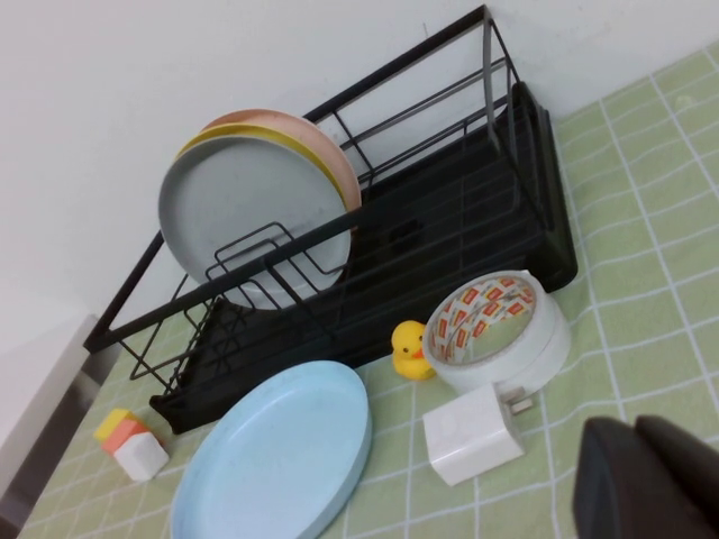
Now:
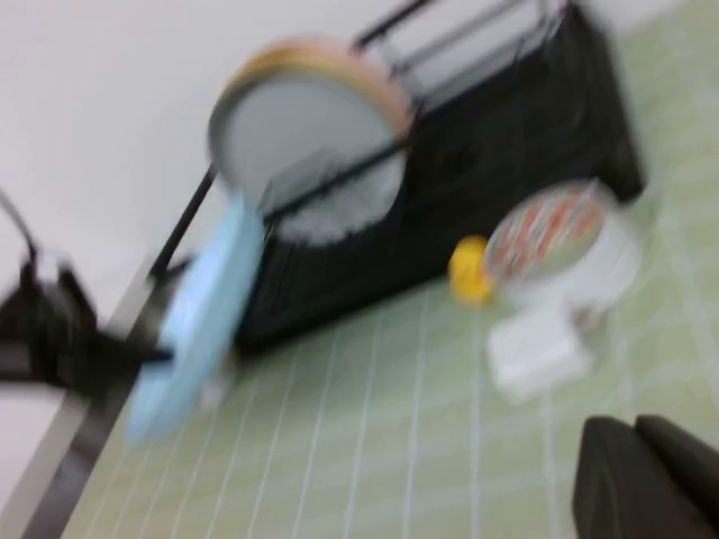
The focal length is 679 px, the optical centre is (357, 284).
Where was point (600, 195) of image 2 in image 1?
[533, 280]
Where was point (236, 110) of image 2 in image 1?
[185, 177]
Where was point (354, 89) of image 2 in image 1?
[303, 163]
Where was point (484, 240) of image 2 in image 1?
[425, 318]
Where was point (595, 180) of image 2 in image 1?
[531, 263]
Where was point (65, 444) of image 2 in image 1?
out of view
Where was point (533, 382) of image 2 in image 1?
[465, 466]
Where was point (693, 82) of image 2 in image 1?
[625, 173]
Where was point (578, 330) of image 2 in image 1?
[508, 414]
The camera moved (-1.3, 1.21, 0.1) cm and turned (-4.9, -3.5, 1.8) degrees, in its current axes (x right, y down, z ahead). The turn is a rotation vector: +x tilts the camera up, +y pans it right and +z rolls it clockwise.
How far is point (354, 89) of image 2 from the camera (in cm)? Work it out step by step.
In image 1: (303, 163)
Lens distortion: small
Without the rotation = (303, 163) rotated by (4.9, 3.5, -1.8) degrees = (339, 104)
Shift in x = 339 - 354 = -15 px
Pixels from centre = 339 - 357 = -18 px
Depth = (focal length * move right - pixels from centre * move ahead) / shift = (679 * (-1.3) - (-18) * 0.1) / (-15) = (-882.7 - (-1.8)) / (-15) = -880.9 / (-15) = 58.7 cm
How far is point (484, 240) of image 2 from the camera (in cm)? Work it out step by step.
In image 1: (425, 318)
Lens distortion: small
Without the rotation = (425, 318) rotated by (4.9, 3.5, -1.8) degrees = (467, 257)
Shift in x = 467 - 484 = -17 px
Pixels from centre = 467 - 357 = 110 px
Depth = (focal length * move right - pixels from centre * move ahead) / shift = (679 * (-1.3) - 110 * 0.1) / (-17) = (-882.7 - 11) / (-17) = -893.7 / (-17) = 52.6 cm
